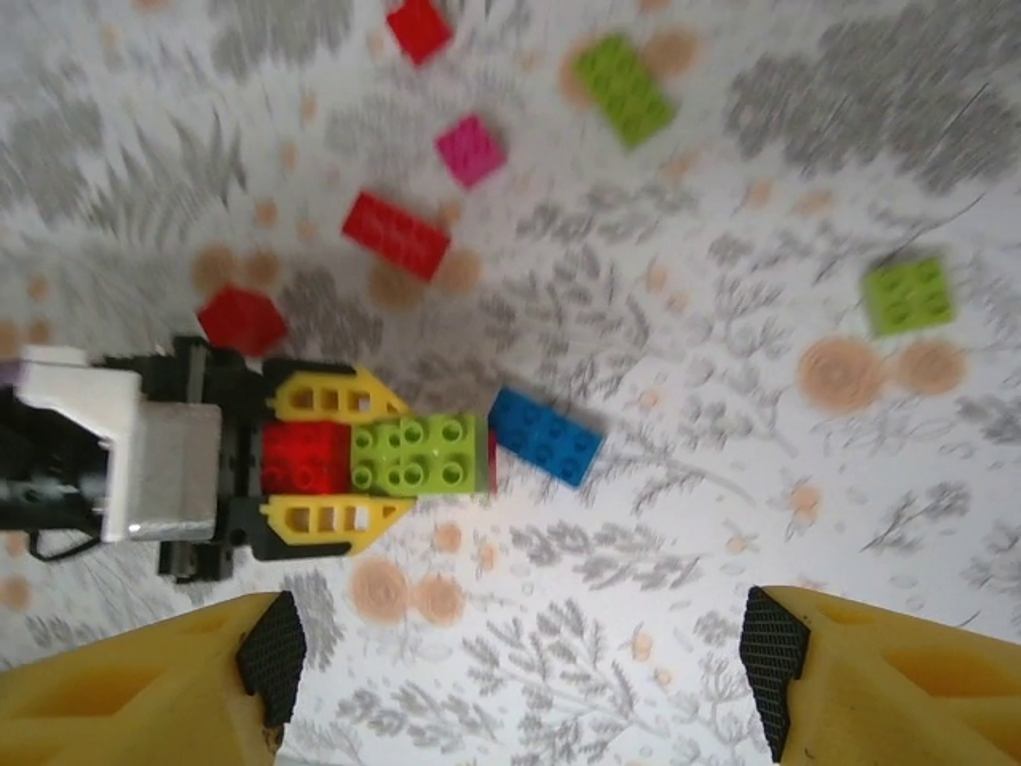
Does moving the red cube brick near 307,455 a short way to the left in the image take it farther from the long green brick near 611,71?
Yes.
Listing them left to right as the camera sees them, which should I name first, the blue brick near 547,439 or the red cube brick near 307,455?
The red cube brick.
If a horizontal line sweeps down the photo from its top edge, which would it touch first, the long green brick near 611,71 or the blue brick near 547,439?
The long green brick.
